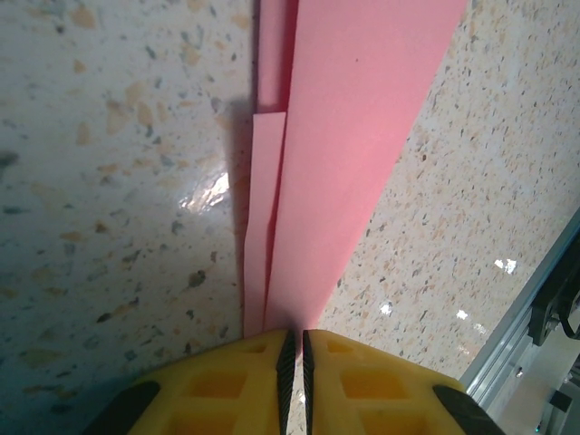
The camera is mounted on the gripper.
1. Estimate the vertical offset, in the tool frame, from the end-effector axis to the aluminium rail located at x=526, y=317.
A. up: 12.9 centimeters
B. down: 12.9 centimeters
B. down: 12.9 centimeters
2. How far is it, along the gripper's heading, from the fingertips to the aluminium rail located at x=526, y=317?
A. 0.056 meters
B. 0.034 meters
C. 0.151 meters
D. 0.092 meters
C. 0.151 meters
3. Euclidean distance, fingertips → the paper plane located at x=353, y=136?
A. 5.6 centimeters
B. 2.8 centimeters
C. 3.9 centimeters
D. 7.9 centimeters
A. 5.6 centimeters
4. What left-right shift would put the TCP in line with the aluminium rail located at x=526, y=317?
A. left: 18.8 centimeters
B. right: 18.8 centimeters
B. right: 18.8 centimeters
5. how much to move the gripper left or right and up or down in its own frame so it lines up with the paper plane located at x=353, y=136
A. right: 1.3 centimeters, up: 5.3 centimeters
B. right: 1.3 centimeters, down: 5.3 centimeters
A. right: 1.3 centimeters, up: 5.3 centimeters
